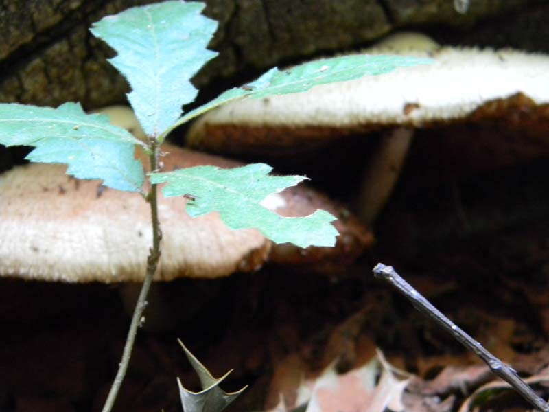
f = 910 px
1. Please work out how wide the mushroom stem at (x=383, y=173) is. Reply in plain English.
To fit around the mushroom stem at (x=383, y=173), the fingers should spread 0.9 cm.
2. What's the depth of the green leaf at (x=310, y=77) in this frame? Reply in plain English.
By my estimate, the green leaf at (x=310, y=77) is 18.5 cm from the camera.
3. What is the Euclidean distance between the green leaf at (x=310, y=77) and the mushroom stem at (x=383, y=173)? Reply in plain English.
The direct distance between the green leaf at (x=310, y=77) and the mushroom stem at (x=383, y=173) works out to 8.7 cm.
